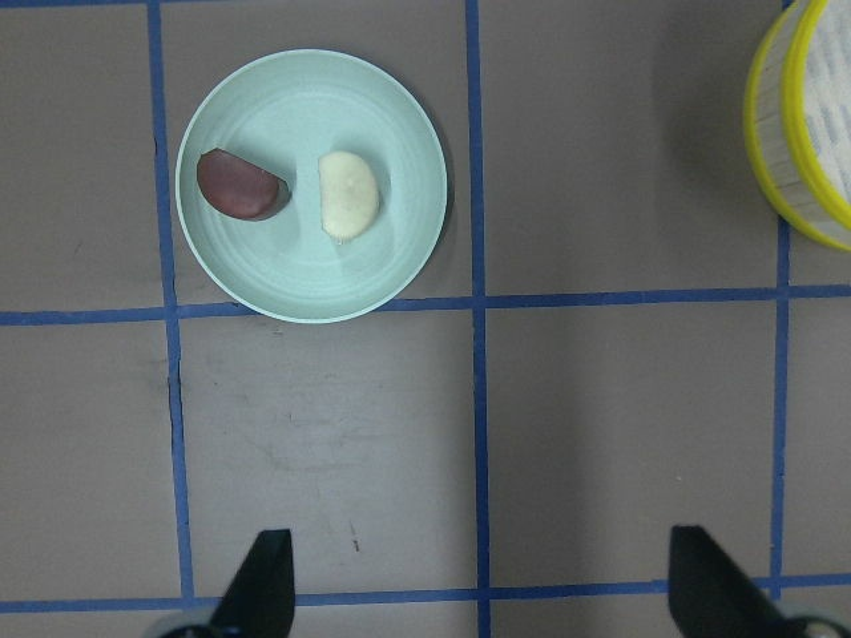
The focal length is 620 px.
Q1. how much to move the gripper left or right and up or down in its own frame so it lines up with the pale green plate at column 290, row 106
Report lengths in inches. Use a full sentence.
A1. The in-plane displacement from the gripper axis to the pale green plate at column 290, row 106 amounts to 4.7 in left and 7.3 in up.

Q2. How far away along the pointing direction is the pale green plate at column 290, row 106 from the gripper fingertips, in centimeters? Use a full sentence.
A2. The gripper's remaining advance to be level with the pale green plate at column 290, row 106 is 33.0 cm.

